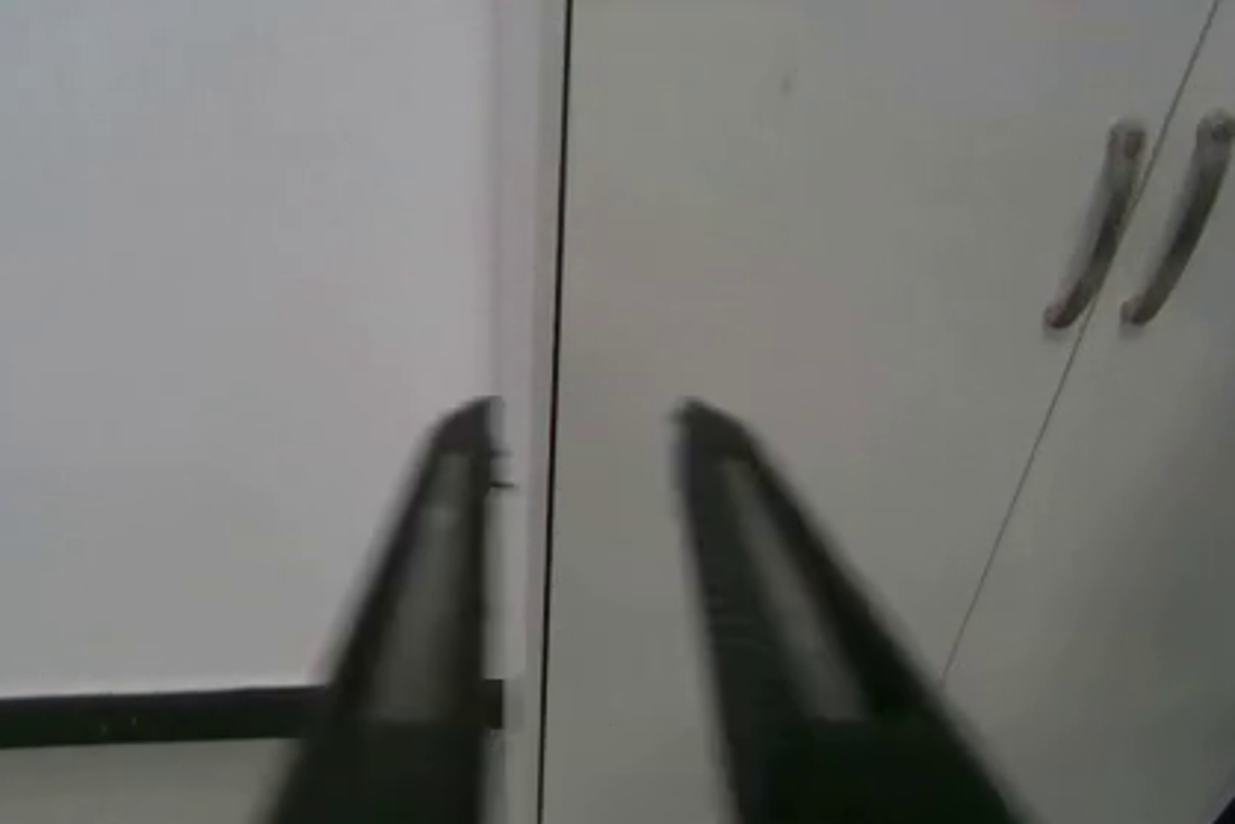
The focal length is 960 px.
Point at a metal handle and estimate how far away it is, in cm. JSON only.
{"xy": [1218, 125], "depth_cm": 41.8}
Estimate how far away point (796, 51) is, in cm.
38.3
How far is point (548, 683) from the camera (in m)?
0.601
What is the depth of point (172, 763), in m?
1.016
